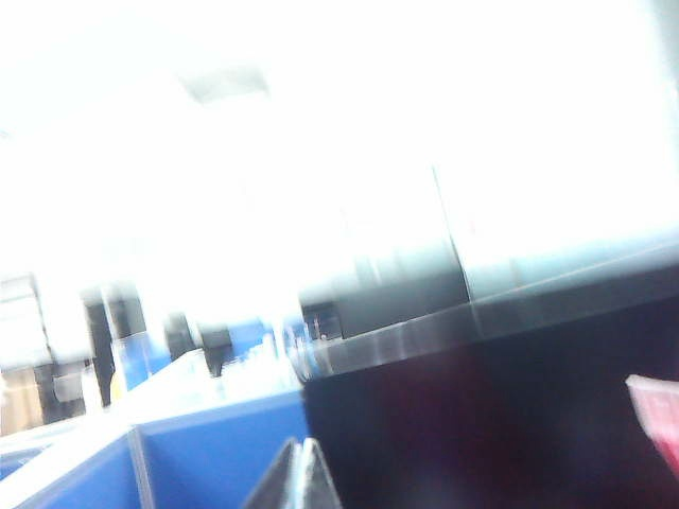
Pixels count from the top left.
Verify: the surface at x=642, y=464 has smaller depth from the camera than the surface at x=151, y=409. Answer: yep
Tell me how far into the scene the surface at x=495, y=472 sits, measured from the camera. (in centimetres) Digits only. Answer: 54.8
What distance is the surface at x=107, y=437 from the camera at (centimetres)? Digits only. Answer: 60.5
